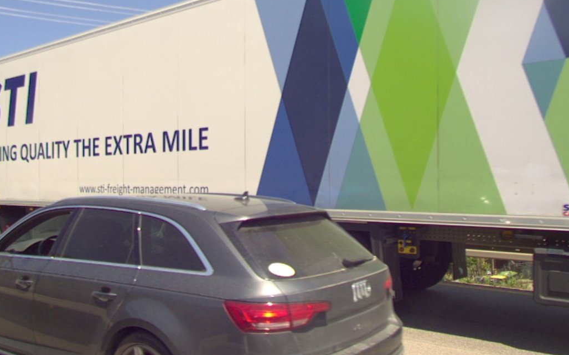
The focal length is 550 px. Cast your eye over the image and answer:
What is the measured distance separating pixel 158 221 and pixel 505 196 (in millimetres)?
3312

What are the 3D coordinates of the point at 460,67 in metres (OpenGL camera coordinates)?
(1.64, 1.00, -5.38)

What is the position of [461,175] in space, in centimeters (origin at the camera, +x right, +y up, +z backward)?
(165, 2, -540)

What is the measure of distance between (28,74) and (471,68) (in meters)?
7.91

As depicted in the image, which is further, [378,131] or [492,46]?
[378,131]

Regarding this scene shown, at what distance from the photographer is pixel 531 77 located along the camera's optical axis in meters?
5.09

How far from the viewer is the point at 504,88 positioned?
5177mm

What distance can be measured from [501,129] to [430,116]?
25.7 inches

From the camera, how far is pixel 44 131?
9.45 metres

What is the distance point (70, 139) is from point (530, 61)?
22.8 ft

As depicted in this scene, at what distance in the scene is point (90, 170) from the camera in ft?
28.4

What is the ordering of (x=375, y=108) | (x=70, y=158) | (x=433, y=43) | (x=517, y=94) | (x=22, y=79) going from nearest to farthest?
(x=517, y=94) → (x=433, y=43) → (x=375, y=108) → (x=70, y=158) → (x=22, y=79)

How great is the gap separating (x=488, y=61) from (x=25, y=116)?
26.5ft

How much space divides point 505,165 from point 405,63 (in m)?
1.37

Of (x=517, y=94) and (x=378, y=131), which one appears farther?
(x=378, y=131)

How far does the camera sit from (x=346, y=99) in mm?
6062

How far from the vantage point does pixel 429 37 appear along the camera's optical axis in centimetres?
555

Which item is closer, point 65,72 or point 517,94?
point 517,94

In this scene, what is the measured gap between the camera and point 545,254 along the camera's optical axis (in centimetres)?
259

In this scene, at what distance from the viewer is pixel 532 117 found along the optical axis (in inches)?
200

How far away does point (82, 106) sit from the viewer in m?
8.84

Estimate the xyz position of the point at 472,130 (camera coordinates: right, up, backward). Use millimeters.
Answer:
(1735, 425, -5346)

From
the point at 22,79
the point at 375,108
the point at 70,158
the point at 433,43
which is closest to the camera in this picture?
the point at 433,43
